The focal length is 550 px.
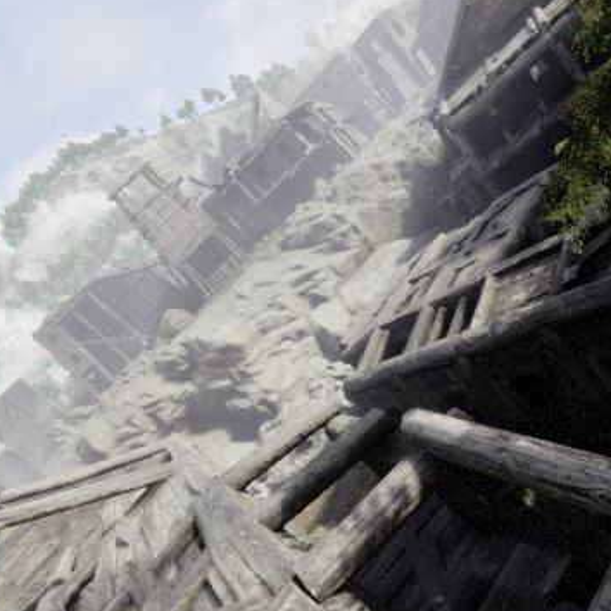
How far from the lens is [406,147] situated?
36461 mm

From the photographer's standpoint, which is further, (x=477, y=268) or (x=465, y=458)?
(x=477, y=268)

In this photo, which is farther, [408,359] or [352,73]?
[352,73]

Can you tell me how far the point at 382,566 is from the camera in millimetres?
9146

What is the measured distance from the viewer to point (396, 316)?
15370 millimetres

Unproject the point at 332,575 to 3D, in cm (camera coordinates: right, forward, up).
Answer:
(25, 494, -252)

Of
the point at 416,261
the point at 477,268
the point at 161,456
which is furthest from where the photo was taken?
the point at 416,261

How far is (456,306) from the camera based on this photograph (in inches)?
534

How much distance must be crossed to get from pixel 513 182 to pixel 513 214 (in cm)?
1059

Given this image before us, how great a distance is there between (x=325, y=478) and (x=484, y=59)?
67.1 ft

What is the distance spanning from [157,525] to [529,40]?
1989cm

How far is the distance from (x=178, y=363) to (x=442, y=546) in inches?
806

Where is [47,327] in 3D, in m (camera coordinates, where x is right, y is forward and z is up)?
(-23.55, 52.21, -2.17)

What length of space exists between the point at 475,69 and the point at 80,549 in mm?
22712

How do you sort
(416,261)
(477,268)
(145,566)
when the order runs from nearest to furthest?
(145,566), (477,268), (416,261)

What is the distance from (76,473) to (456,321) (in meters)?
12.2

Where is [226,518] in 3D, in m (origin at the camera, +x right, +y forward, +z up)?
(-1.08, 7.55, -2.98)

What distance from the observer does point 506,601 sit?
6.76 meters

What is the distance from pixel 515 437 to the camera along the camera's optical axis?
4471 millimetres

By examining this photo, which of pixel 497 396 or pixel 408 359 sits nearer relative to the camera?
pixel 497 396

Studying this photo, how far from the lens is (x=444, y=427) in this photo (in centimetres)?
507

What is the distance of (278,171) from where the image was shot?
4134cm

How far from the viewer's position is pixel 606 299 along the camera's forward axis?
8332 millimetres
